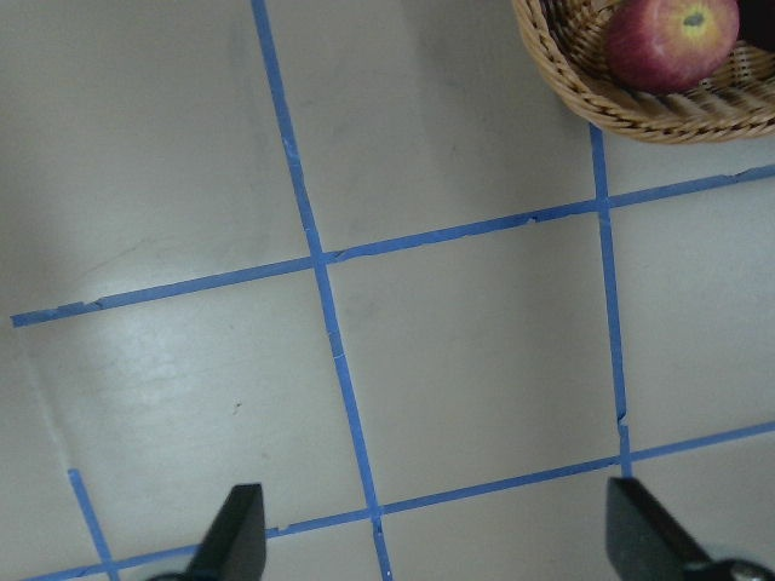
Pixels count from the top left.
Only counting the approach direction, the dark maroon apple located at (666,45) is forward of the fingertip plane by 8.9 in.
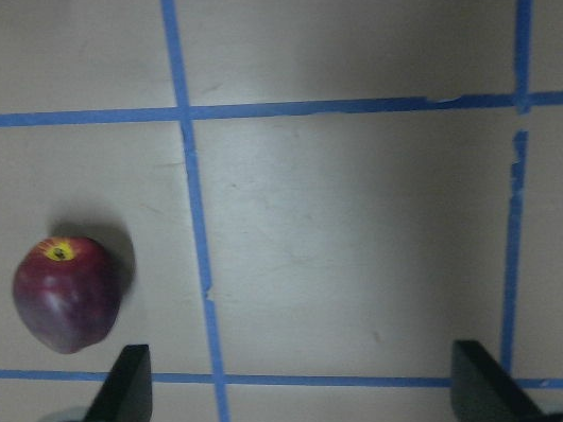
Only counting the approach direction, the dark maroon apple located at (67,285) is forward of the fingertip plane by 7.0 in.
